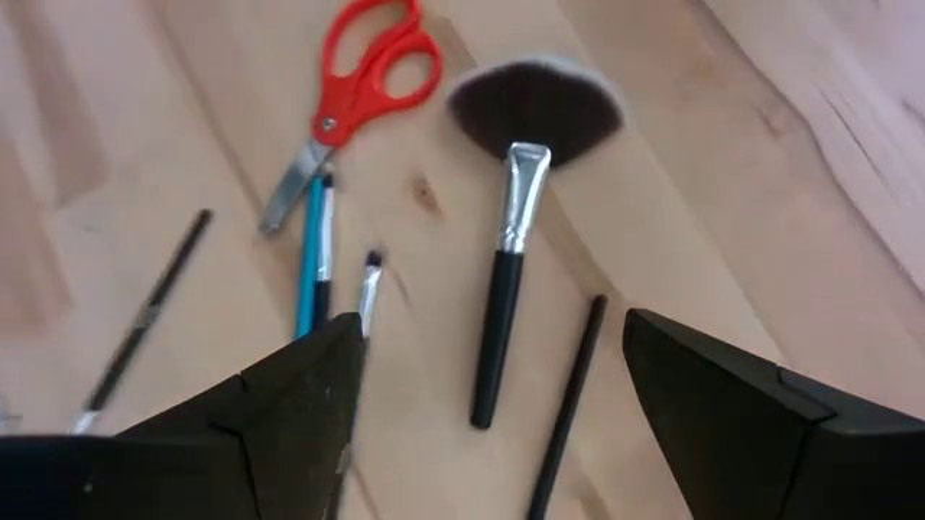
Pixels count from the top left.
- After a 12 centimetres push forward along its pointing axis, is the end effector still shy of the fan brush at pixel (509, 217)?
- no
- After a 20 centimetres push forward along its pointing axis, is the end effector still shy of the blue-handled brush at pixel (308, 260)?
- no
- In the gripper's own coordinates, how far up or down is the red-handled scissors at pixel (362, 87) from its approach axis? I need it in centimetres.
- up by 5.4 centimetres
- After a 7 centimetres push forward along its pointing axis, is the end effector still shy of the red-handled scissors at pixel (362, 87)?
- yes
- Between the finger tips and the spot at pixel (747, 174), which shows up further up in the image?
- the spot at pixel (747, 174)
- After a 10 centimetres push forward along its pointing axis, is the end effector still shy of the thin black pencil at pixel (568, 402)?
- no
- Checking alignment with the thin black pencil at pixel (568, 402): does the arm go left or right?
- right
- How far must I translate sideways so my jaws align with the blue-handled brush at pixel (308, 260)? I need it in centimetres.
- left by 7.6 centimetres
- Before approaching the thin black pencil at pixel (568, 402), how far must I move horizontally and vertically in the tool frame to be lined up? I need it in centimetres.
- right by 3.4 centimetres; down by 6.5 centimetres
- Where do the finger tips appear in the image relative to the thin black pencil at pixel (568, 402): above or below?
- above
